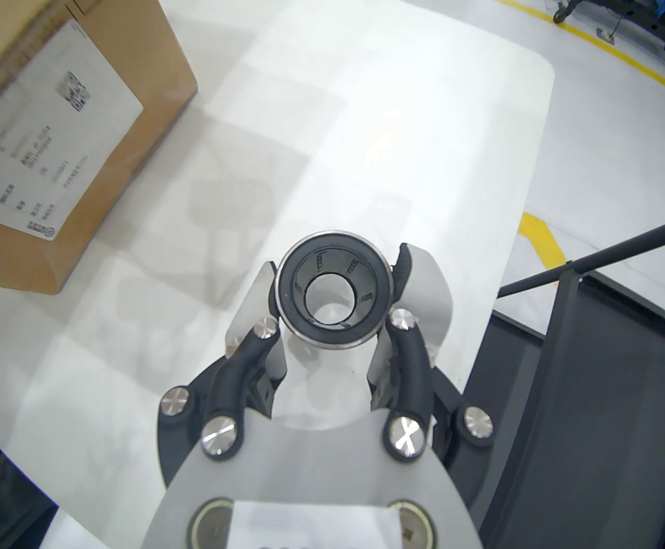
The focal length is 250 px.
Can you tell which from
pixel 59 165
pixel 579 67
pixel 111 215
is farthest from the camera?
pixel 579 67

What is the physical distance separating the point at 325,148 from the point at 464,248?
14.7 cm

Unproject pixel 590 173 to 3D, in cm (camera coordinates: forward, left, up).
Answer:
(94.7, -111.3, 39.9)

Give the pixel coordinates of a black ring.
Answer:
(332, 325)

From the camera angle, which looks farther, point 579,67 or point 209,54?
point 579,67

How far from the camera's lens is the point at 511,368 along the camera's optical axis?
0.714 meters

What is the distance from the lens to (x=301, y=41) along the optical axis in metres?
0.254

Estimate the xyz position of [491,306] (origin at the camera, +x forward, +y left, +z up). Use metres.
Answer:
(0.186, -0.127, -0.030)

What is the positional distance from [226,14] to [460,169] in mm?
323

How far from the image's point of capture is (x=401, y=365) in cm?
7.6

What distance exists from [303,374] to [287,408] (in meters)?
0.025

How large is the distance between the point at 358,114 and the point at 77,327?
300 mm

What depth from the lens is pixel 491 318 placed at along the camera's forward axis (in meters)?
0.753

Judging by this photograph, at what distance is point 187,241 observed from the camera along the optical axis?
0.200 metres

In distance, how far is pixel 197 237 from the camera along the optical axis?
0.200m

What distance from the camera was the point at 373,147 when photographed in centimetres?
22.0

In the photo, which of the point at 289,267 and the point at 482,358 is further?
the point at 482,358

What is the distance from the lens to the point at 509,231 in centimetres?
20.1
